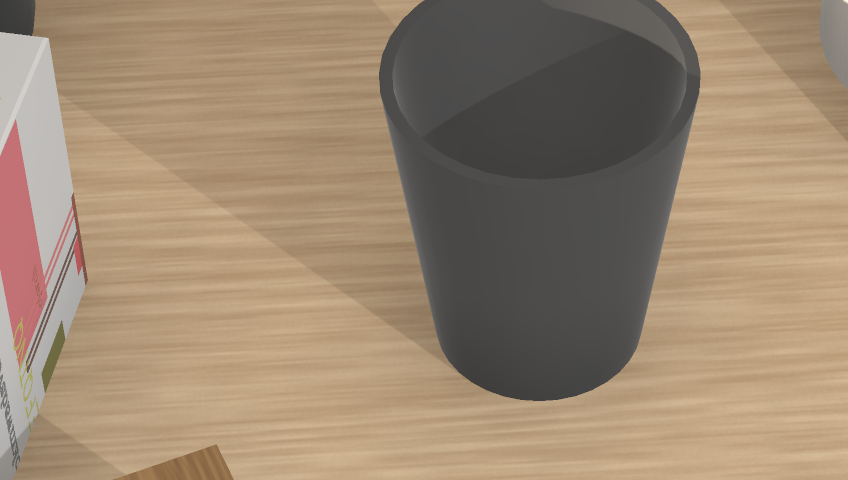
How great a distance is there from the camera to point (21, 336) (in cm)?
67.7

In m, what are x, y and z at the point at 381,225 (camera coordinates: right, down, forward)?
(-0.011, -0.004, 0.739)

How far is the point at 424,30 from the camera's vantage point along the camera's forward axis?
2.202 feet

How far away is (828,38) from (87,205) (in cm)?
19.6

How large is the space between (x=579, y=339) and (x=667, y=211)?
3.7 centimetres

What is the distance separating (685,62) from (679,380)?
8.6 centimetres

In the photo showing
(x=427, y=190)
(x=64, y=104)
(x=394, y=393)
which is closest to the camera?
(x=427, y=190)

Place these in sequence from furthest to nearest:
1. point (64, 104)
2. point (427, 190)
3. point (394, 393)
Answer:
point (64, 104) → point (394, 393) → point (427, 190)

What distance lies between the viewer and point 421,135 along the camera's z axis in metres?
0.683

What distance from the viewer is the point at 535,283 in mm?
659

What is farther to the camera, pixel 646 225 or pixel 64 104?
pixel 64 104

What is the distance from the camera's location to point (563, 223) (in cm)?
64.1

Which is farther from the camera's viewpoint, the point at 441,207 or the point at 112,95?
the point at 112,95

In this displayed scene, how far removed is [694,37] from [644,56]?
0.355ft

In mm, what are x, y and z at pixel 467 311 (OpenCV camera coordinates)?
(10, 16, 678)

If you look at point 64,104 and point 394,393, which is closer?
point 394,393

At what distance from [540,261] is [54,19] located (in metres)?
0.198

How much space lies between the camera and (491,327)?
678 millimetres

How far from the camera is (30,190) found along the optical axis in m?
0.670

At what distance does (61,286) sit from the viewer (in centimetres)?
70.5

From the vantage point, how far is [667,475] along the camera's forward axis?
2.239ft

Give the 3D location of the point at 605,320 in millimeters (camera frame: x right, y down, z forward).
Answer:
(41, 18, 678)

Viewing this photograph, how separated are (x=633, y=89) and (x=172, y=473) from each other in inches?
5.53
